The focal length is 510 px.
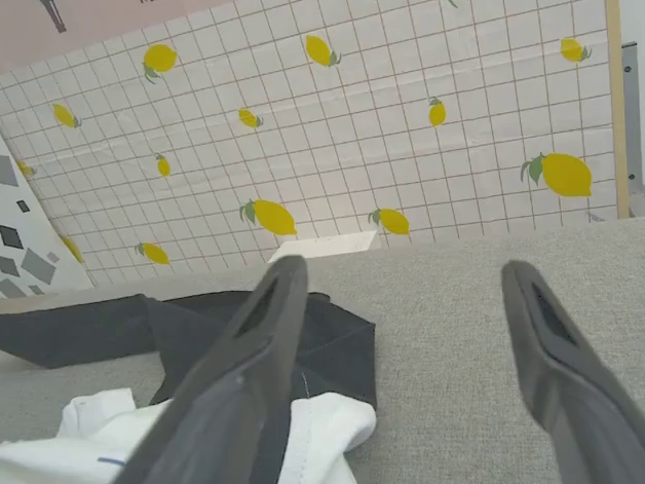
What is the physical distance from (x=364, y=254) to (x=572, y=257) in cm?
18.3

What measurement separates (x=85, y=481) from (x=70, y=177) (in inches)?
44.99

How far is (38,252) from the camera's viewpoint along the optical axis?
136.7 cm

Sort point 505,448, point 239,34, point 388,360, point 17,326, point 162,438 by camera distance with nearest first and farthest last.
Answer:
point 162,438 → point 505,448 → point 388,360 → point 17,326 → point 239,34

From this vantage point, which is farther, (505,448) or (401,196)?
(401,196)

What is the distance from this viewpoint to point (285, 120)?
96.8 centimetres

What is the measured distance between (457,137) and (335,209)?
290mm

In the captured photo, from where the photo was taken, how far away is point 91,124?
111.7 centimetres

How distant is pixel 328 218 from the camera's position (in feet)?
3.43

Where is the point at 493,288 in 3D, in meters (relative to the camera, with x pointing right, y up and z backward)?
(0.123, -0.033, -0.352)

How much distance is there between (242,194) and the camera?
108.5 cm

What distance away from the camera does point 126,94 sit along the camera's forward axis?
41.39 inches

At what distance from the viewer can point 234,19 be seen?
2.955 ft

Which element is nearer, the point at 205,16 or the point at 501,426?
the point at 501,426

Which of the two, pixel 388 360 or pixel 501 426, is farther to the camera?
pixel 388 360

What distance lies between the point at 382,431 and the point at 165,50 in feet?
2.96

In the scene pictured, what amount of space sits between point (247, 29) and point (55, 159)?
578 mm

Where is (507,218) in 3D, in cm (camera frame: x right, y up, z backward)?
(34.3, 4.3, -90.2)

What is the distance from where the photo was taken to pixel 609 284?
31.4cm

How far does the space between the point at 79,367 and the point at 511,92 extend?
0.71 metres

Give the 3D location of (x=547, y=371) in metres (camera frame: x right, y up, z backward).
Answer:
(0.037, -0.021, -0.079)

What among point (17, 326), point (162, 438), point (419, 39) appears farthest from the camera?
point (419, 39)

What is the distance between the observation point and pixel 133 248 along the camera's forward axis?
1266 millimetres
